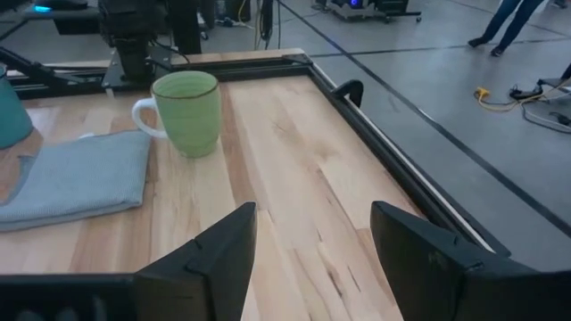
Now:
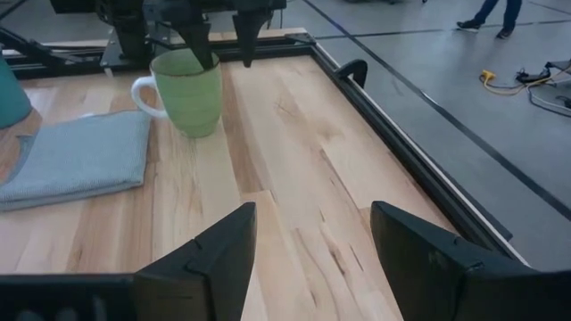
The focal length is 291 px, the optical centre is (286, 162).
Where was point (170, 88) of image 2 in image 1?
[171, 110]
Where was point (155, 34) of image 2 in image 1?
[156, 55]
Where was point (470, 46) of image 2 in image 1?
[464, 64]
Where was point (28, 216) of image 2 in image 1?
[26, 237]
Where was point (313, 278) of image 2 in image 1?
[311, 300]
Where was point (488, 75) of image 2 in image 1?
[482, 92]
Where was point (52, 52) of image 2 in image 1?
[54, 72]
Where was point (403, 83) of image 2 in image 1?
[399, 100]
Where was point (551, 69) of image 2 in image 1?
[543, 86]
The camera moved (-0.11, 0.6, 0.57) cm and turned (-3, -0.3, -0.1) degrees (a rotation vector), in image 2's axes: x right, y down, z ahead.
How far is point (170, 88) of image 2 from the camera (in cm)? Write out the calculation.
Same point in image 1: (171, 110)
Lens distortion: small
Corrected for the turn = (171, 110) rotated by (3, 0.3, 0.1) degrees = (172, 94)
Parallax in y = 94 - 88 = 6 px, too small to triangulate
Depth by eye ~ 35.8 cm
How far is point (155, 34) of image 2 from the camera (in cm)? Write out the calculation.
Same point in image 1: (156, 55)
Lens distortion: small
Corrected for the turn = (156, 55) rotated by (3, 0.3, 0.1) degrees = (155, 37)
Parallax in y = 37 - 34 = 3 px, too small to triangulate
Depth by eye ~ 58.5 cm
